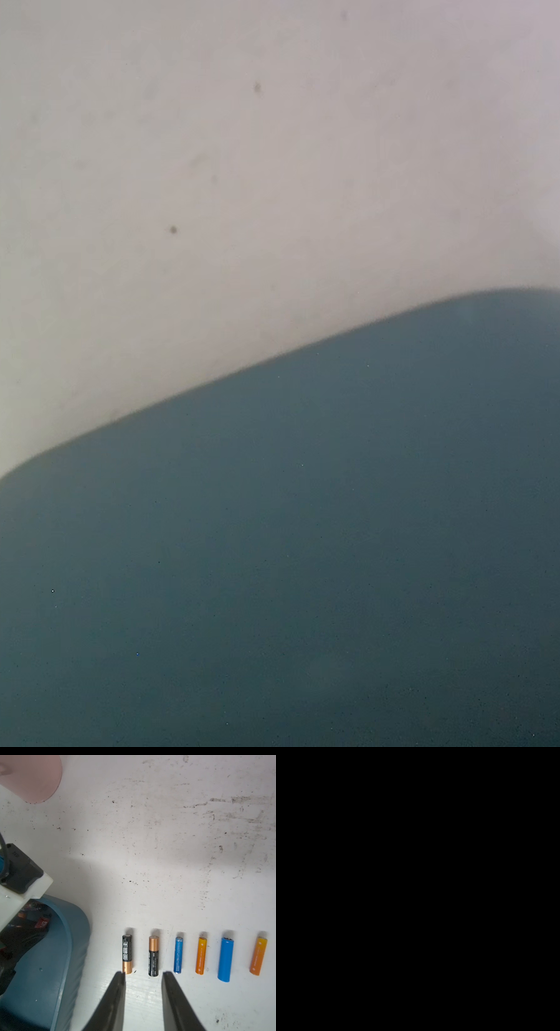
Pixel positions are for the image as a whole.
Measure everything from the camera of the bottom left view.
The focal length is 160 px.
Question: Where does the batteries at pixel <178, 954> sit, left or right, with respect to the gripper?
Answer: right

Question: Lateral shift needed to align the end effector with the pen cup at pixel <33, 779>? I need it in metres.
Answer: 0.151 m left

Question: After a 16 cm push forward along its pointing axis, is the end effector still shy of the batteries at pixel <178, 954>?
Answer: no

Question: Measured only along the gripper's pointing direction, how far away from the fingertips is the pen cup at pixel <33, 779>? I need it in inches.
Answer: 7.7 in

